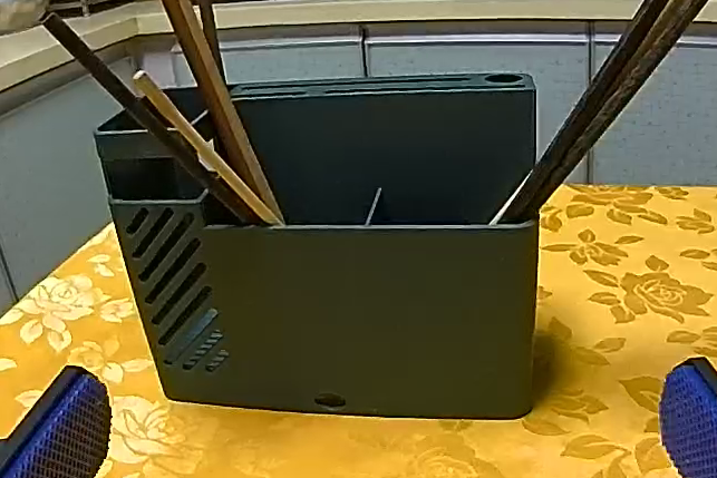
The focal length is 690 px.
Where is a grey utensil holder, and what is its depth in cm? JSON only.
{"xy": [387, 299], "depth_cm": 32.2}
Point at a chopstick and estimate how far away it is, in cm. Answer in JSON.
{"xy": [139, 113], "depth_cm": 28.2}
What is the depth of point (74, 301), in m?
0.483
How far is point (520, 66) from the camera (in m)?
1.063
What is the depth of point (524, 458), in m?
0.315
